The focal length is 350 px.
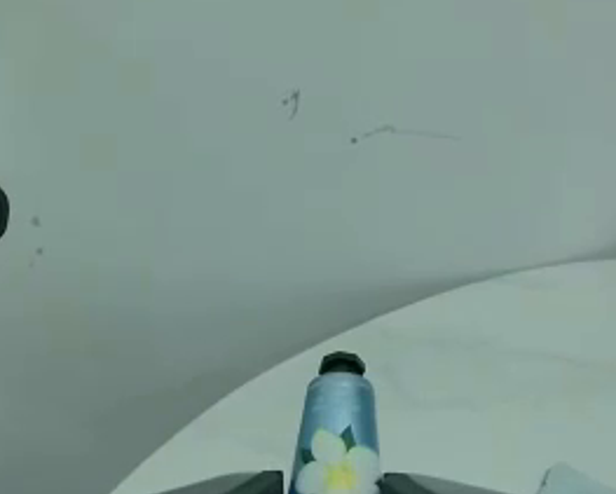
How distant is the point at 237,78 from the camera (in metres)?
0.293

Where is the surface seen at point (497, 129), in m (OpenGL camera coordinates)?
(0.211, 0.138, -0.367)

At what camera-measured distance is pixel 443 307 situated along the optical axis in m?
0.373

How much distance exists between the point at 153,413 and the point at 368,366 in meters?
0.255

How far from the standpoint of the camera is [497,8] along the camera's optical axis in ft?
1.051

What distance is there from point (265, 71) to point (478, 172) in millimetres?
251

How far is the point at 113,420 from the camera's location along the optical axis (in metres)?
0.349

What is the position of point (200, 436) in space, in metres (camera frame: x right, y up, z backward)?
(-0.081, -0.135, -0.231)

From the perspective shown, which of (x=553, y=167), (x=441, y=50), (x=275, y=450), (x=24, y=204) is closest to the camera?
(x=275, y=450)

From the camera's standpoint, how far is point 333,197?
1.141 ft

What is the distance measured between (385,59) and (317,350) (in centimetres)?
28.1

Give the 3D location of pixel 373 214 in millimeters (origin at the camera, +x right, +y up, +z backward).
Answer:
(67, 34, -364)

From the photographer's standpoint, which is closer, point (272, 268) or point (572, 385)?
point (572, 385)

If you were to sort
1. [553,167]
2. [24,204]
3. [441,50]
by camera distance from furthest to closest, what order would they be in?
1. [553,167]
2. [441,50]
3. [24,204]

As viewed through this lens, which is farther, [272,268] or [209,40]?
[272,268]

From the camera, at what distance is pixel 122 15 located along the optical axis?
0.834 feet

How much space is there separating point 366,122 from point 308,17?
10.8cm

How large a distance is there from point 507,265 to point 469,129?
0.194m

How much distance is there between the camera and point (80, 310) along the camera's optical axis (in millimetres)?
312

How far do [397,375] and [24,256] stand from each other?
352mm

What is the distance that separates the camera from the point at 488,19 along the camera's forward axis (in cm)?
32.3

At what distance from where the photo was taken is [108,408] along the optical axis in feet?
1.130
